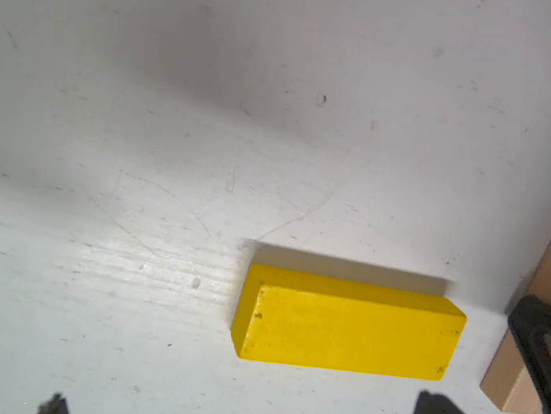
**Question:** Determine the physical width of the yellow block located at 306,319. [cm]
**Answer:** Somewhere near 3.3 centimetres.

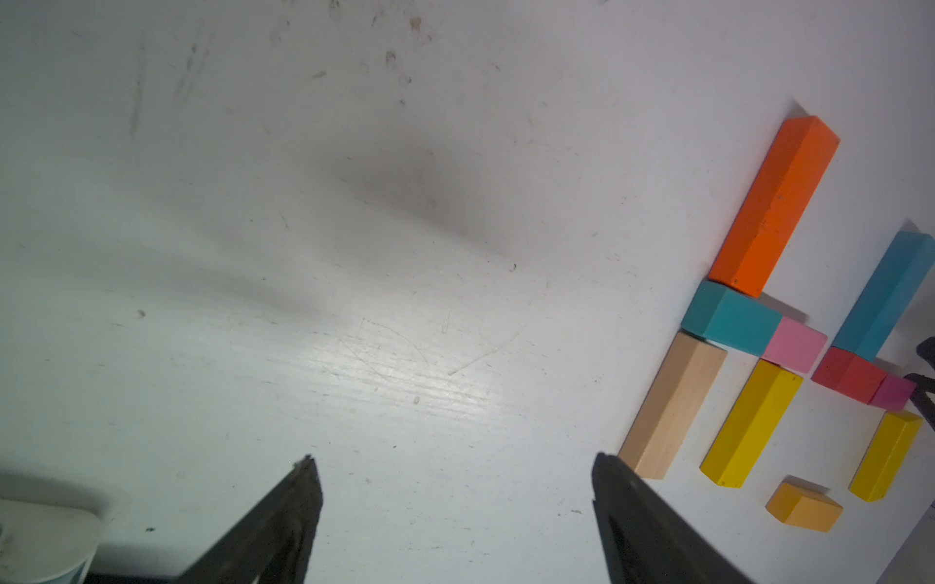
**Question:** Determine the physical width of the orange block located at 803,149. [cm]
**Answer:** Somewhere near 3.1 centimetres.

